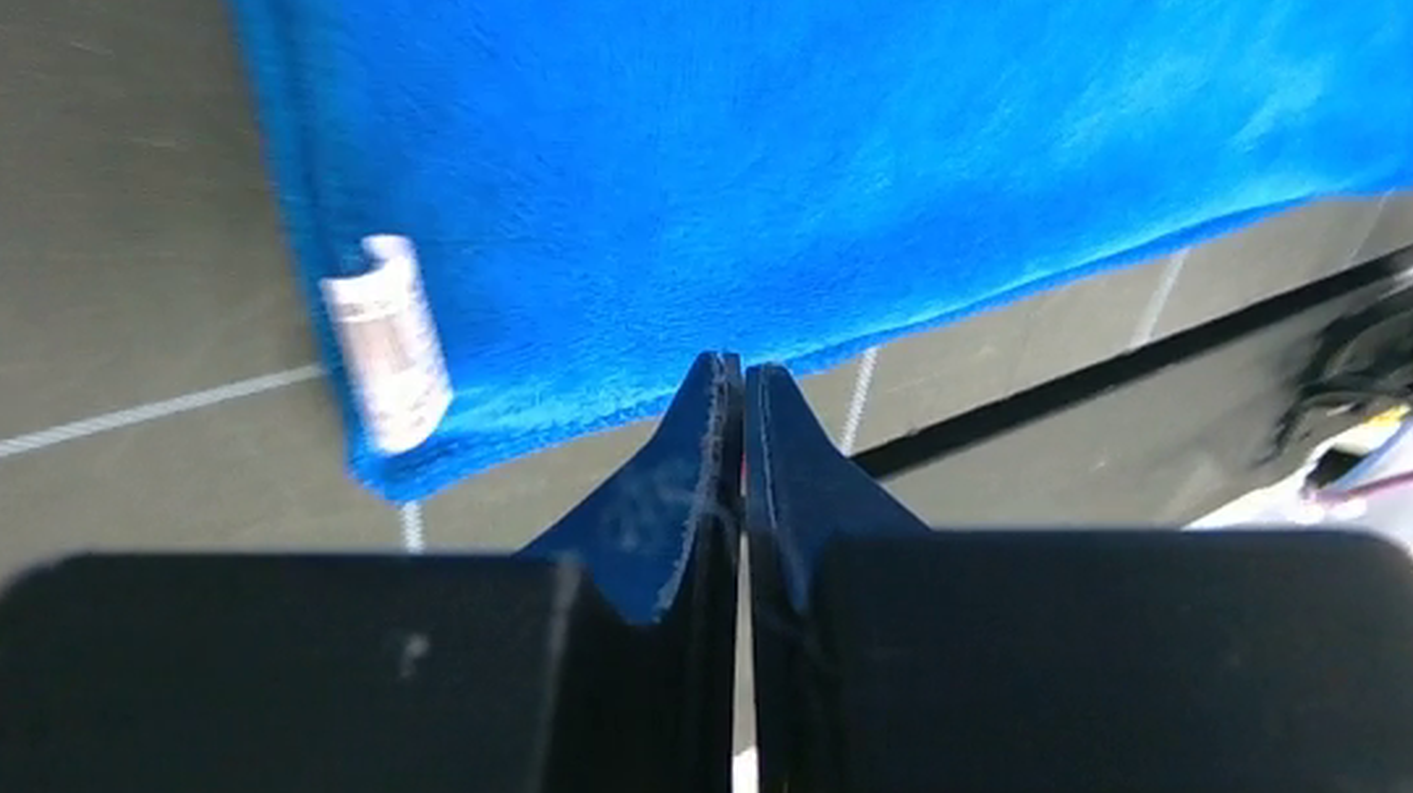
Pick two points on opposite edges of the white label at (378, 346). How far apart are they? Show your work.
Actual span ~ 1.4 cm
Edge pixels: (341, 356), (435, 331)
Span in the image = sqrt((435 - 341)**2 + (356 - 331)**2) = 97 px
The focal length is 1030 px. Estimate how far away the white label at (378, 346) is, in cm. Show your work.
Distance = focal length * actual span / span in the image = 1030 * 1.4 / 97 = 14.9 cm
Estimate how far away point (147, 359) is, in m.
0.144
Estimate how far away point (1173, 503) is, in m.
0.399
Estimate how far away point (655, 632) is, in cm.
4.4
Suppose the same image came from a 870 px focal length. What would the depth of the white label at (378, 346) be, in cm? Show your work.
Distance = focal length * actual span / span in the image = 870 * 1.4 / 97 = 12.6 cm
